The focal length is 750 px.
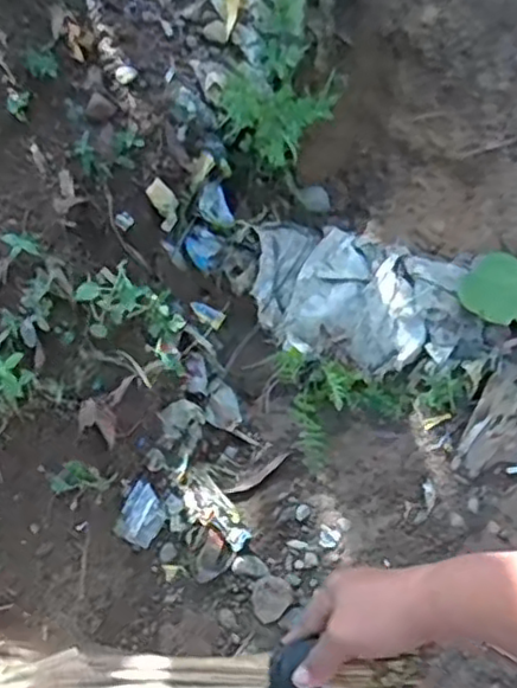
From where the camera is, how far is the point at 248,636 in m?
1.07

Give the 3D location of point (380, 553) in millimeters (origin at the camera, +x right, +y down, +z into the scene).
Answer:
(186, 328, 1149)

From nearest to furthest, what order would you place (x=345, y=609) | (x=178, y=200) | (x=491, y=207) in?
(x=345, y=609) → (x=178, y=200) → (x=491, y=207)

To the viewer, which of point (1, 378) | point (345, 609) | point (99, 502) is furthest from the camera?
point (99, 502)

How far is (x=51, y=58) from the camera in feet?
3.89

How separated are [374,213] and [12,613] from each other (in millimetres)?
953

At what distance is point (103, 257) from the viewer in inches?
46.08

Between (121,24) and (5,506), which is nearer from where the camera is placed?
(5,506)

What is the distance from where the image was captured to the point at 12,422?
107.3 centimetres

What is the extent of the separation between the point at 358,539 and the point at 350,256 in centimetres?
46.3

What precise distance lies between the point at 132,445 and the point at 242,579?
0.27 meters

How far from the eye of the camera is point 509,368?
1245 millimetres

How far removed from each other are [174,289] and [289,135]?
11.41 inches

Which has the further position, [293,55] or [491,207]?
[491,207]

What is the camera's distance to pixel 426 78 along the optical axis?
4.904ft

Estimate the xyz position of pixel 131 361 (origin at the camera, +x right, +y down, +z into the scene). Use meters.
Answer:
(-0.199, 0.032, 1.156)

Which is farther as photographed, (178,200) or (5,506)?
(178,200)

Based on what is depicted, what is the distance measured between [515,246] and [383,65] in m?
0.43

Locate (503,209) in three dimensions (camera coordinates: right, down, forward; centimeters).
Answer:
(39.8, -20.9, 137.0)

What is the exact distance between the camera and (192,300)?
1.28 m

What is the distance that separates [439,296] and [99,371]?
21.76 inches

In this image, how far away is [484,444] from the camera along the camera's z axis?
4.007 ft

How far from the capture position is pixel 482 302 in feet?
4.15
